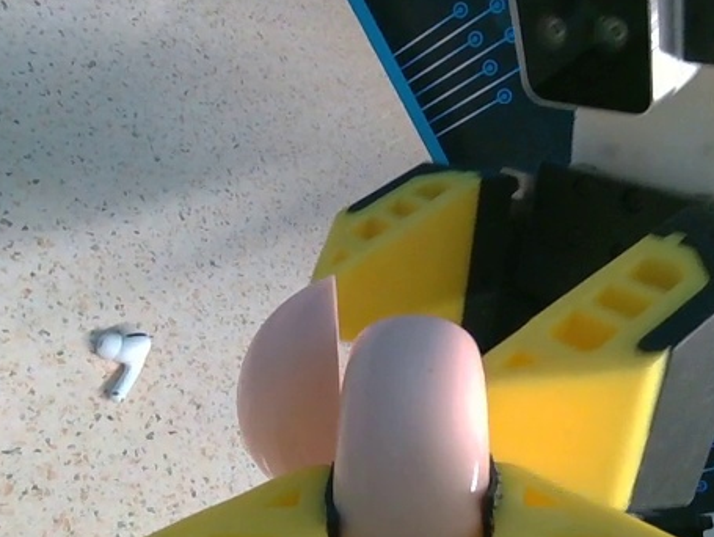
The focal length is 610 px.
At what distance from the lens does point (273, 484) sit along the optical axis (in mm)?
83

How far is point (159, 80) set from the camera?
390 mm

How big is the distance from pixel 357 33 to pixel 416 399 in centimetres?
64.7

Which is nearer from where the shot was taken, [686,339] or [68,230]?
[686,339]

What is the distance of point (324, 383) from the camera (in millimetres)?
113

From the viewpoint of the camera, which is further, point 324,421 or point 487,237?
point 487,237

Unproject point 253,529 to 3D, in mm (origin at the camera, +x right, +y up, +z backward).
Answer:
(-12, -31, -73)

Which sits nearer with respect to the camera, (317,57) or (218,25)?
(218,25)

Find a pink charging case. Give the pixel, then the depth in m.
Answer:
[413, 452], 0.073 m

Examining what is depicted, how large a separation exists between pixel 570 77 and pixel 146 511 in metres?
0.244

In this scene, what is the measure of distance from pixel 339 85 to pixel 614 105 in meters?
0.456

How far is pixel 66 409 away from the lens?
264 millimetres

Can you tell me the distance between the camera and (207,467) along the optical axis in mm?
304

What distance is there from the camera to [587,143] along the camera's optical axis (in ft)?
0.571

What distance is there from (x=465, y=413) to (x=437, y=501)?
0.44 inches

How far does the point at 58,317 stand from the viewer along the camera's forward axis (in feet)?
0.911

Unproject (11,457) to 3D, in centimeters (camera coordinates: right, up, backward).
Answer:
(-13.1, -7.2, -24.0)

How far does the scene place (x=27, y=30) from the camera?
32.8 cm
